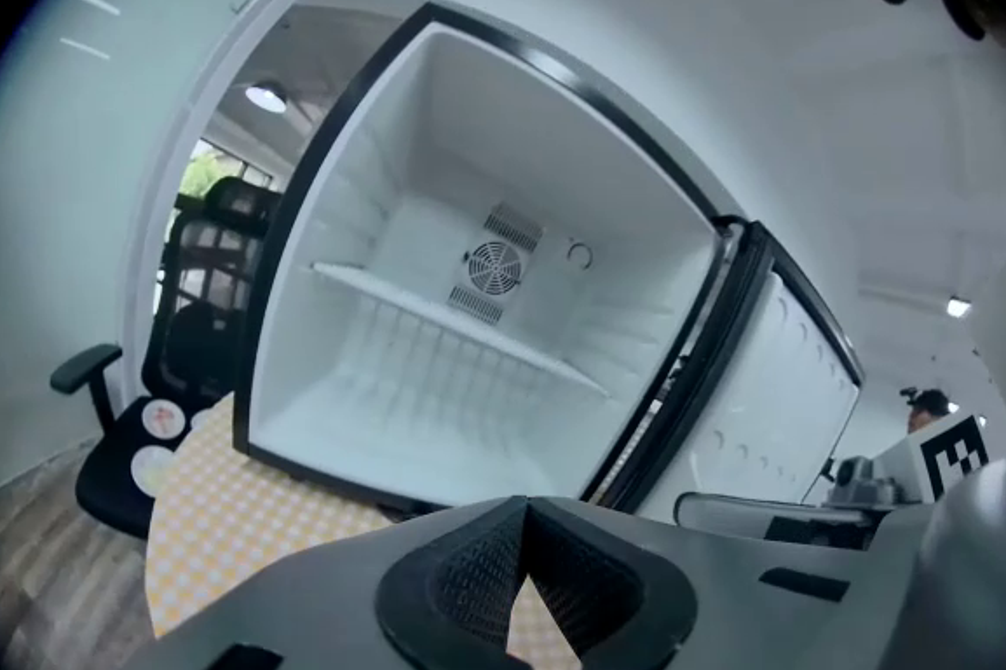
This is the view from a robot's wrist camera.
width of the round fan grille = 3.2 inches.
